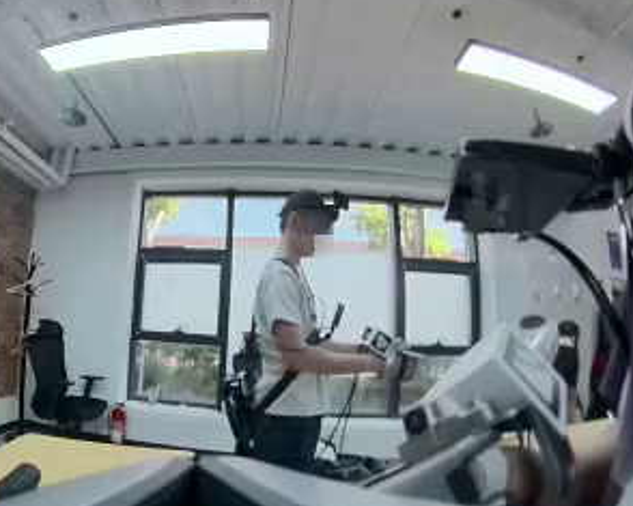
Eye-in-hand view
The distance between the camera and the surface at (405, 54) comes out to 6.7 ft.
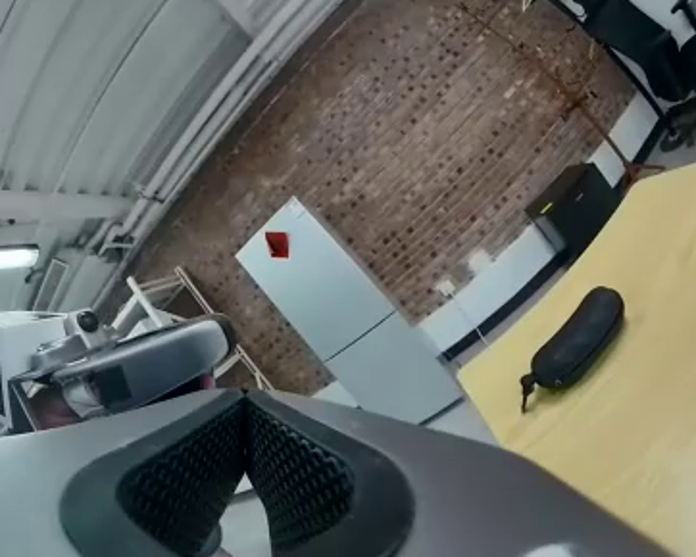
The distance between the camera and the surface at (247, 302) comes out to 7.4 ft.
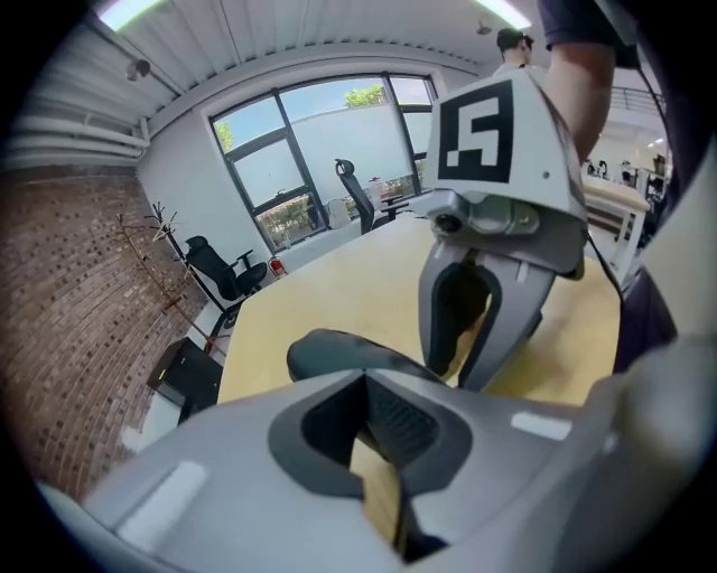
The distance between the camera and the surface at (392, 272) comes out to 1.0 ft.
